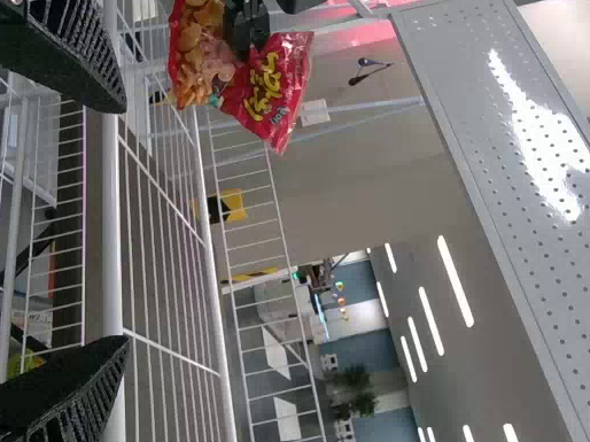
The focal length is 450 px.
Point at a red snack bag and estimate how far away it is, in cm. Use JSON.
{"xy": [263, 95], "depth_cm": 61.3}
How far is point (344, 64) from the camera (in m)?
2.038
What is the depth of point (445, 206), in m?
2.173
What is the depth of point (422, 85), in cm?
66.1
